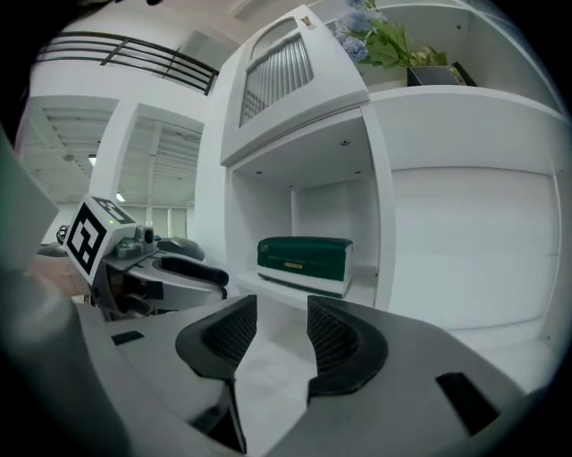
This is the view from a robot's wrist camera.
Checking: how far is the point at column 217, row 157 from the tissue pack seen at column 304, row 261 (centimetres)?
102.5 cm.

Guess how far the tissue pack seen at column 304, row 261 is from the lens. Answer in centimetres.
19.5 cm.

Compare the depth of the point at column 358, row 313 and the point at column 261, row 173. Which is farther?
The point at column 261, row 173.

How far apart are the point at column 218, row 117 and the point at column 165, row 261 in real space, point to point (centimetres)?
138.2 cm.

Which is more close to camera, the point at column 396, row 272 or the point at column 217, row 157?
The point at column 396, row 272.

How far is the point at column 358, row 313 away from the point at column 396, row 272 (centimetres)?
32.7 cm.

